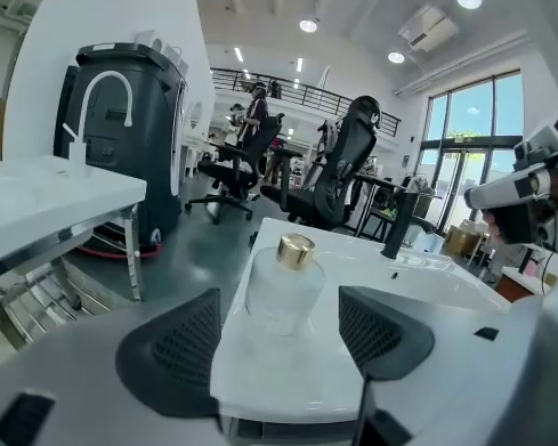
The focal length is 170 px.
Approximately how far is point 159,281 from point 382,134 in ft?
22.639

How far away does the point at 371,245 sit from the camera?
454 mm

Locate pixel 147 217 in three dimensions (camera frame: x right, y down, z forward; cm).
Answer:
(-66.1, -1.5, 75.1)

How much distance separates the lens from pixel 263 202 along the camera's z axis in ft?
8.337

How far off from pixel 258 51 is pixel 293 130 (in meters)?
3.105

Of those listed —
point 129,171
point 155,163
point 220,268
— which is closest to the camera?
point 129,171

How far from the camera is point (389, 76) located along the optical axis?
4063 millimetres

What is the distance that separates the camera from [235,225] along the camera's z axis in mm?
1520

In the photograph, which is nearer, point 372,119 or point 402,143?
point 372,119

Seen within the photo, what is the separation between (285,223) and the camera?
17.88 inches

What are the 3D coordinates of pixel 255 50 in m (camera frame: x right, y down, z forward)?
(-0.867, -5.796, 4.129)

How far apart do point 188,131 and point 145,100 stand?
9.442 ft

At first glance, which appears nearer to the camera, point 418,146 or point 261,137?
point 261,137

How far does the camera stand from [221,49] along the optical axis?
413.6cm

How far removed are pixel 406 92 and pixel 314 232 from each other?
7324 millimetres

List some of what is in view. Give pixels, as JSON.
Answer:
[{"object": "bottle", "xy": [285, 283]}]

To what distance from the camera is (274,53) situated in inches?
163.19

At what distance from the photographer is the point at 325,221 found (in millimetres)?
1000
